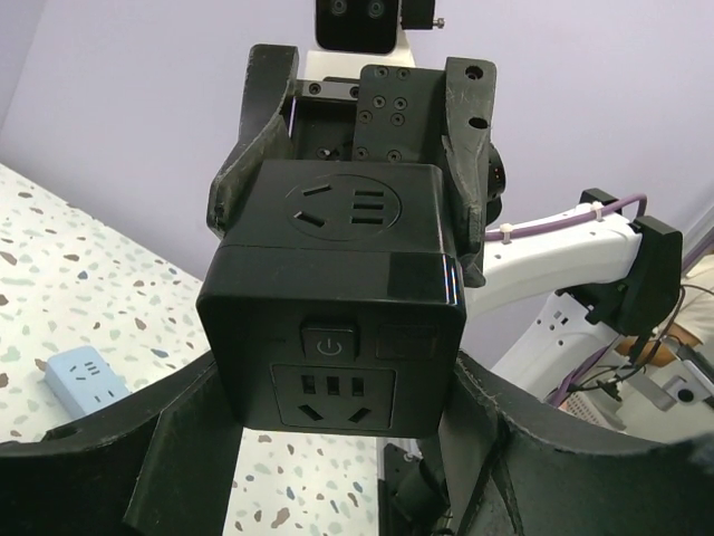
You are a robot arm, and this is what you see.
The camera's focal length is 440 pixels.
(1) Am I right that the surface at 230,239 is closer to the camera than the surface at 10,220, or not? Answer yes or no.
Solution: Yes
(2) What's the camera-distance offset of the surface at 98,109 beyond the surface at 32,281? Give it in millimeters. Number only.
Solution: 167
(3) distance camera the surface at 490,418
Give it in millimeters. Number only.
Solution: 81
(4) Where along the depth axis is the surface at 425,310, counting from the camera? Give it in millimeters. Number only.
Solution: 92
